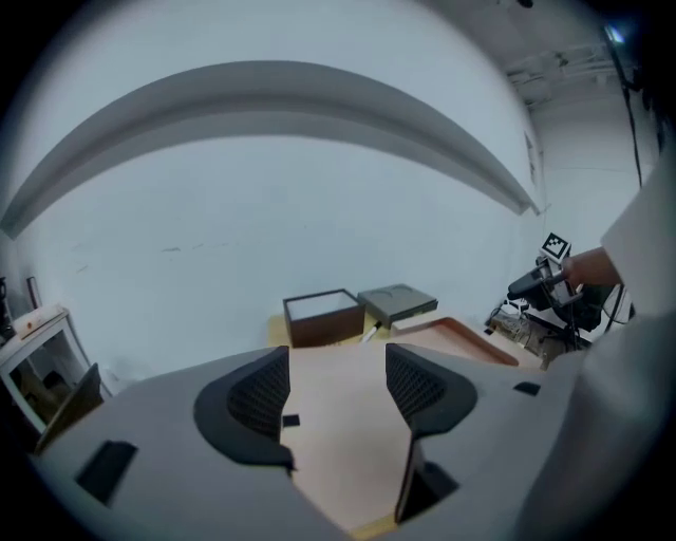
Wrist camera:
What's the distance to point (231, 244) from the camera position, in cm? Leave out the unit. Answer: 45.8
What's the distance to the folder at (397, 303) from the camera position, in cm? Leave out the unit. Answer: 51.6
What's the distance to point (481, 282) from the camera position, in cm? Leave out the unit. Answer: 97.5
What's the distance to point (321, 131) from the camera position, in cm? Leave out the unit. Answer: 44.2
What's the distance to point (415, 357) from the camera position, in cm? Leave out the unit. Answer: 6.8
What's the distance to point (335, 182) from the camera position, in cm? Leave out the unit. Answer: 50.7
Checking: how far is point (408, 127) from my camera right now, in cm? Leave out the unit. Answer: 51.2
Tell me the distance from the viewpoint to point (354, 143). [cm] Leave out the unit. Answer: 48.4
